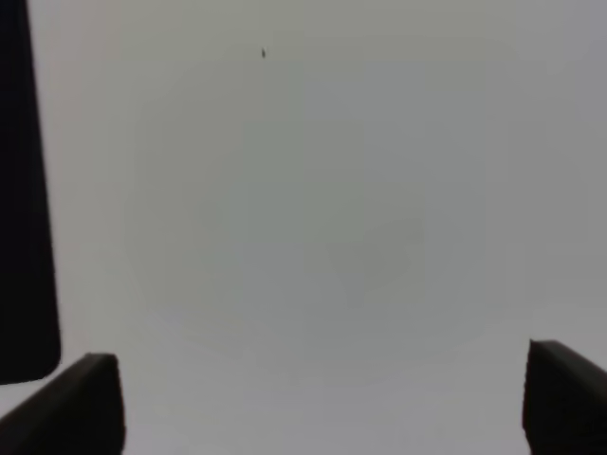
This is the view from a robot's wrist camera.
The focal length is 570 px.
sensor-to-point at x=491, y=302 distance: 313 millimetres.
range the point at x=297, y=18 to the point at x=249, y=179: 89 millimetres.
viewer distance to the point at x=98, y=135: 313 millimetres.
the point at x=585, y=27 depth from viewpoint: 309 millimetres.
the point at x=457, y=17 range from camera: 310 millimetres.
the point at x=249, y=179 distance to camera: 316 millimetres.
